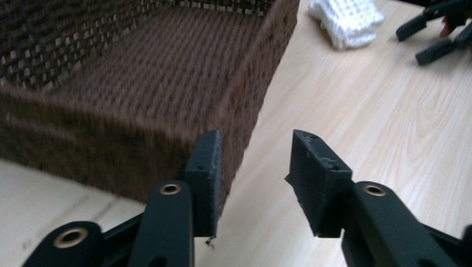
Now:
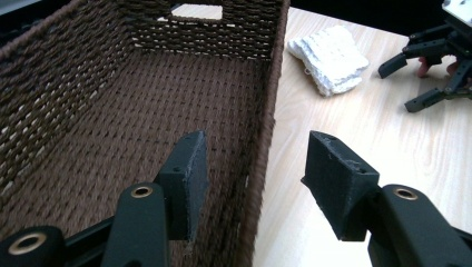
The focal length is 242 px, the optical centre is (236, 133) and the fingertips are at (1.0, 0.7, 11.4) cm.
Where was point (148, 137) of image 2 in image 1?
[170, 64]
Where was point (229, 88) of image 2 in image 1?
[248, 35]
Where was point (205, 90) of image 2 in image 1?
[225, 35]
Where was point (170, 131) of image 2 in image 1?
[189, 62]
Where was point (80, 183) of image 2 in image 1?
[107, 90]
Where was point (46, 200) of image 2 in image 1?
[78, 101]
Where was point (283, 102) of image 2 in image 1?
[296, 51]
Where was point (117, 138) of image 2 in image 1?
[142, 63]
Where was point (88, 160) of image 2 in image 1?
[116, 76]
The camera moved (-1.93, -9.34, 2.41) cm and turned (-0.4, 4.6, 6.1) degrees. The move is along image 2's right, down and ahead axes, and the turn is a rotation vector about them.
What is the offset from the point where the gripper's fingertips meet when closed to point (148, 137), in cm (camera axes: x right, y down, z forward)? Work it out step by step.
Same point in image 1: (170, 64)
Lens distortion: small
Without the rotation = (170, 64) rotated by (0.4, -4.6, -6.1) degrees = (141, 69)
Parallax in y = 69 − 137 = -68 px
Pixels from centre = 69 − 133 = -64 px
Depth = (focal length × move down − pixels from centre × move ahead) ÷ parallax = (242 × (-9.34) − (-64) × 2.41) ÷ (-68) = (-2260.28 − (-154.24)) ÷ (-68) = -2106.04 ÷ (-68) = 31.0 cm
Right of the camera = (x − centre x) × depth ÷ focal length = (148 − 236) × 31.0 ÷ 242 = -11.3 cm
Down from the camera = (y − centre y) × depth ÷ focal length = (137 − 133) × 31.0 ÷ 242 = 0.5 cm
From the fingertips = (right, down, depth) − fingertips = (-11.3, 0.5, 31.0) − (1.0, 0.7, 11.4) = (-12.3, -0.2, 19.6) cm
Between the fingers? no
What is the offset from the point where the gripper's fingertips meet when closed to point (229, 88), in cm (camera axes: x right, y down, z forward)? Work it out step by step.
Same point in image 1: (248, 35)
Lens distortion: small
Without the rotation = (248, 35) rotated by (0.4, -4.6, -6.1) degrees = (218, 33)
Parallax in y = 33 − 88 = -55 px
Pixels from centre = 33 − 133 = -100 px
Depth = (focal length × move down − pixels from centre × move ahead) ÷ parallax = (242 × (-9.34) − (-100) × 2.41) ÷ (-55) = (-2260.28 − (-241)) ÷ (-55) = -2019.28 ÷ (-55) = 36.7 cm
Right of the camera ≈ -0.9 cm
Down from the camera ≈ -6.9 cm
From the fingertips = (right, down, depth) − fingertips = (-0.9, -6.9, 36.7) − (1.0, 0.7, 11.4) = (-1.9, -7.6, 25.3) cm
Between the fingers? no
